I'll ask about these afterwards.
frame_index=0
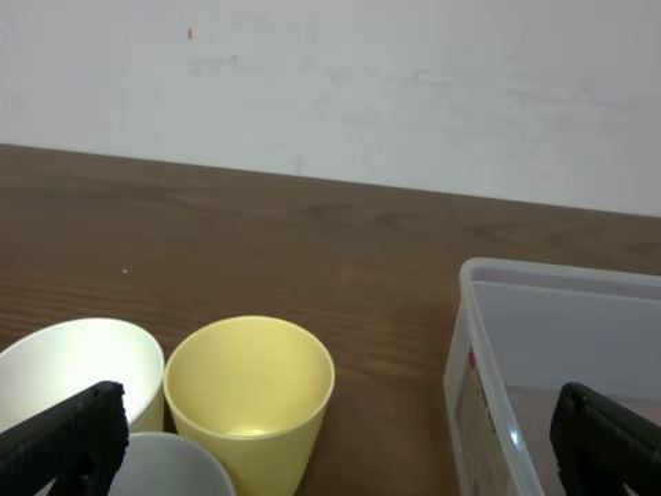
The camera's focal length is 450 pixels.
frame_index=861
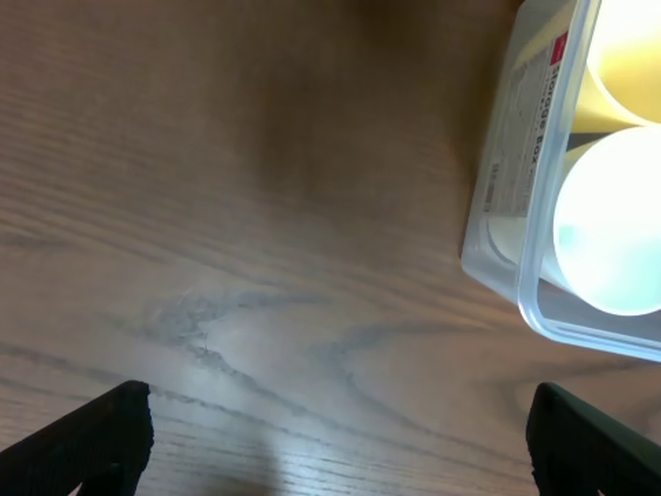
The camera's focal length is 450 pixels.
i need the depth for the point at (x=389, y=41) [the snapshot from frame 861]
10.0 inches
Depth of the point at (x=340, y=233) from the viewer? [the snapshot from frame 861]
10.3 inches
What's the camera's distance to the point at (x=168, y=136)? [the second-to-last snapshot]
23.5 inches
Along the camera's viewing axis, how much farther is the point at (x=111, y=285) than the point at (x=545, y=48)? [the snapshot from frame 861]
2.7 inches
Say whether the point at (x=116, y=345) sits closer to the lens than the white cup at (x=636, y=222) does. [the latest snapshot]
no
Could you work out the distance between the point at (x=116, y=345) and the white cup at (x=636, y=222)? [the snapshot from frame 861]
10.6 inches
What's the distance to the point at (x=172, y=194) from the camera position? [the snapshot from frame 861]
9.8 inches
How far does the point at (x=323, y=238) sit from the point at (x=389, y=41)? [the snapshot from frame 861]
4.6 inches
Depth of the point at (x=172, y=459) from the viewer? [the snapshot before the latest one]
7.1 inches
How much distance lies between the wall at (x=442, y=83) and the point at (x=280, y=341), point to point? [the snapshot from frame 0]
16.3 inches
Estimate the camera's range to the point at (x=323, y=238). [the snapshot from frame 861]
10.2 inches
